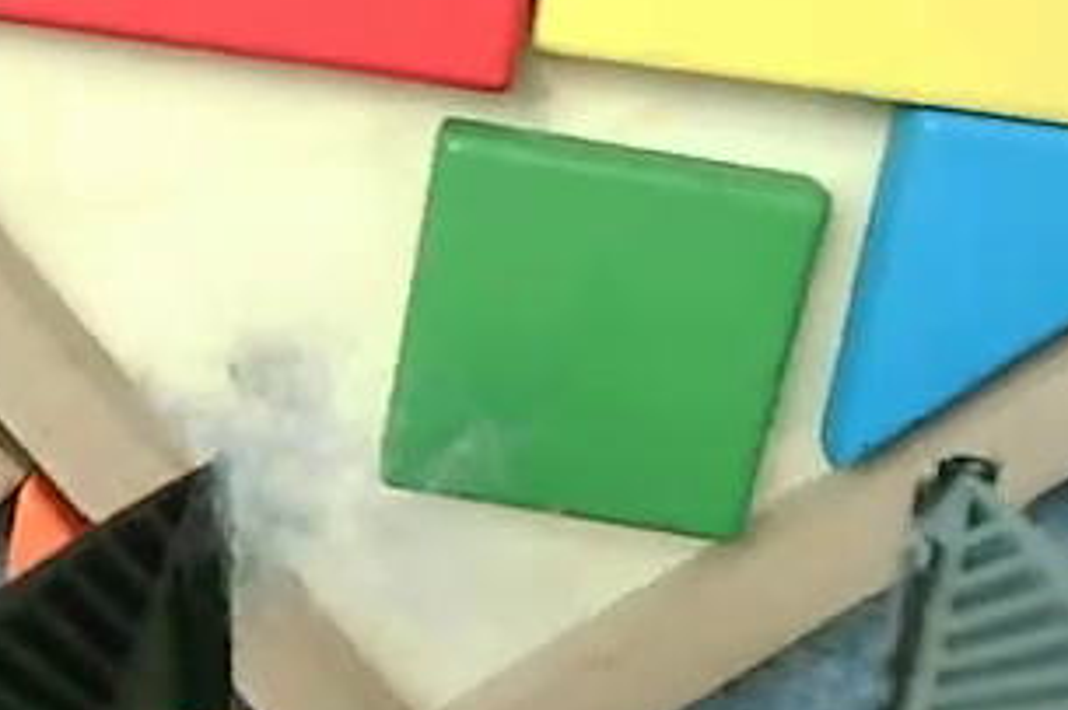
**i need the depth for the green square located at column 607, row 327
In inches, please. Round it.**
6 in

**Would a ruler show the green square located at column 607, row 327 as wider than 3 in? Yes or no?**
No

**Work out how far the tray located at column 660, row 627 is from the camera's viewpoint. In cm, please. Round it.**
16 cm

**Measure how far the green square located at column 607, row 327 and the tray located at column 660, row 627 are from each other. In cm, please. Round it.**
3 cm

